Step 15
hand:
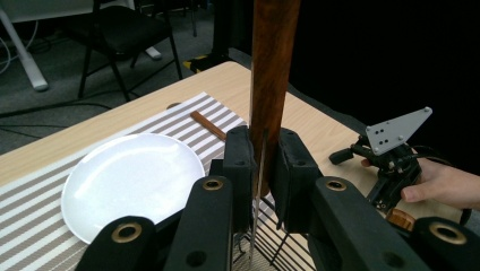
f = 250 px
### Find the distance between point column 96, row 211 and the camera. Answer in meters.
0.340m

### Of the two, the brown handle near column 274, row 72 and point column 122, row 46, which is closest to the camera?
the brown handle near column 274, row 72

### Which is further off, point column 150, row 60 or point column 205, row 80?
point column 150, row 60

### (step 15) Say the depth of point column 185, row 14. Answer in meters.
2.397m

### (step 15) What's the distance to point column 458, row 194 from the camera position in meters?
0.336m

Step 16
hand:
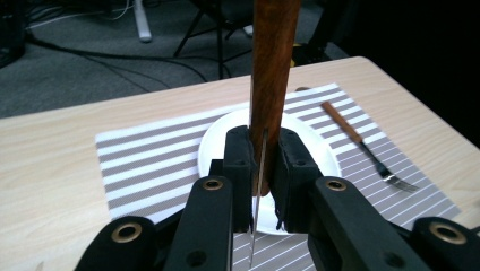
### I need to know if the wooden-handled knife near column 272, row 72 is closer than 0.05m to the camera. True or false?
false

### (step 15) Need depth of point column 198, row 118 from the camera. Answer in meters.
0.489m

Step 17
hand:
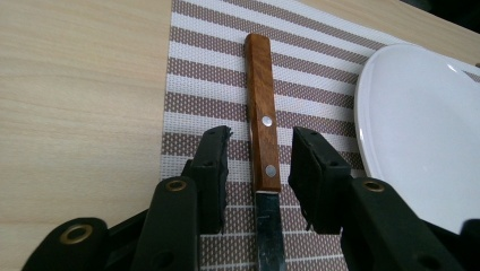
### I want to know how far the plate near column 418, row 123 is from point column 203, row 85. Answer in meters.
0.170m

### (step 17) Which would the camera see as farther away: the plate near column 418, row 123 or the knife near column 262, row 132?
the plate

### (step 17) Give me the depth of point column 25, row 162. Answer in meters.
0.094m

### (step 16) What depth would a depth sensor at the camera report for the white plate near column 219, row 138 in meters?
0.358m

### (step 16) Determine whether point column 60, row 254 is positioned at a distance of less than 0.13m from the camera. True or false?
false

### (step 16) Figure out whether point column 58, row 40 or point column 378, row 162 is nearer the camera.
point column 378, row 162

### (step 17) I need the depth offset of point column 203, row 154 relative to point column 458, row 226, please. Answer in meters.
-0.085m

